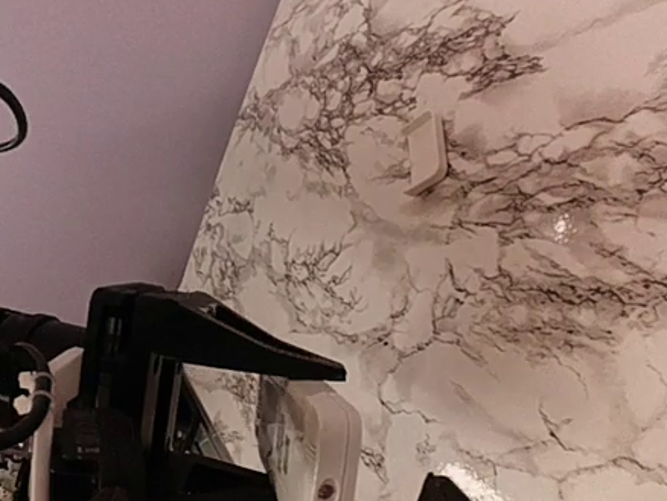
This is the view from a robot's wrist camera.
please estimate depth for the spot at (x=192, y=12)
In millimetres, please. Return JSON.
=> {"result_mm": 758}
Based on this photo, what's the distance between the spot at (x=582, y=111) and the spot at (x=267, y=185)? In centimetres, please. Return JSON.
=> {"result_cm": 39.6}
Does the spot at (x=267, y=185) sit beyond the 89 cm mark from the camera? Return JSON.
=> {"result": false}
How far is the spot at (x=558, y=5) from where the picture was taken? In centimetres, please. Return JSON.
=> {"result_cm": 28.7}
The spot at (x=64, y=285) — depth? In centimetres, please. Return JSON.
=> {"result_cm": 74.6}
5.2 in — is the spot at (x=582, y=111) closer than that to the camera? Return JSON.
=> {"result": false}
